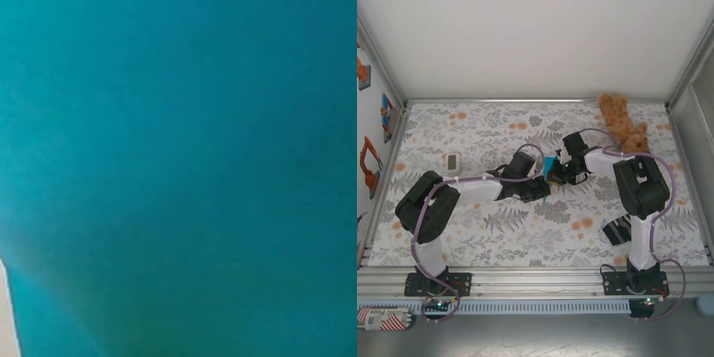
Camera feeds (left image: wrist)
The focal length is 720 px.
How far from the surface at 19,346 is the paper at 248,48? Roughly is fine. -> That's roughly 63 millimeters.
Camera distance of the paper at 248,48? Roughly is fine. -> Roughly 60 millimeters.
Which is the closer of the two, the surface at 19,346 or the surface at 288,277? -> The surface at 288,277 is nearer the lens.
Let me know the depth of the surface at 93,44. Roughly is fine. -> 65 millimeters.
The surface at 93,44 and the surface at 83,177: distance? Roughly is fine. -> Just about 16 millimeters.
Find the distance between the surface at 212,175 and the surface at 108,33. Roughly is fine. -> About 16 millimeters, straight-line.
